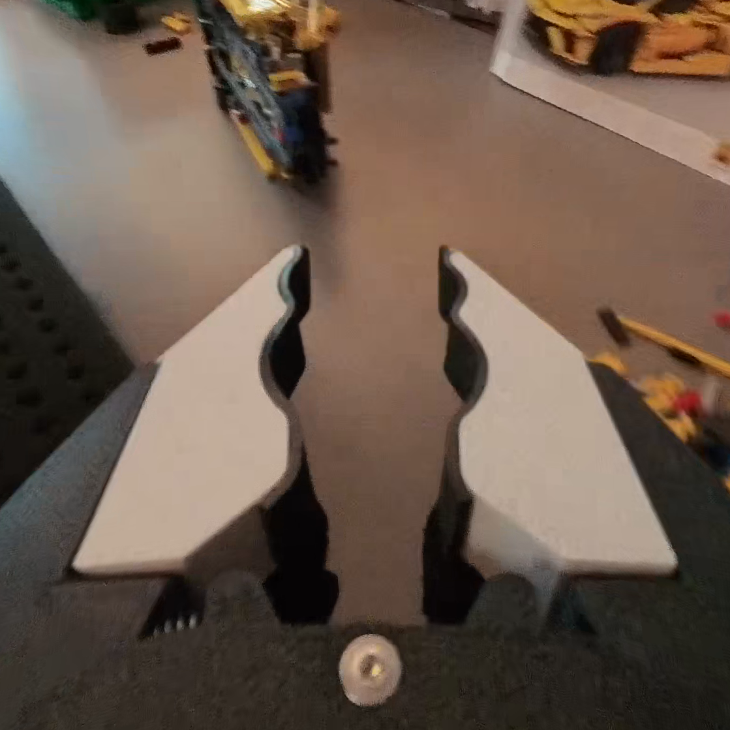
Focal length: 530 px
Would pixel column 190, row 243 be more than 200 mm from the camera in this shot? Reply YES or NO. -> YES
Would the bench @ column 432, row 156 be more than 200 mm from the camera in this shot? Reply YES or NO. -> YES
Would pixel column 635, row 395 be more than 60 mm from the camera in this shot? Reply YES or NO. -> YES
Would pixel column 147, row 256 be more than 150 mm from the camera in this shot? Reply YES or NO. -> YES
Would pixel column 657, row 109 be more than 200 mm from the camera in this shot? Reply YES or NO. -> YES
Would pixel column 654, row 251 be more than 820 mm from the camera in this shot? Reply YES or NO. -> NO
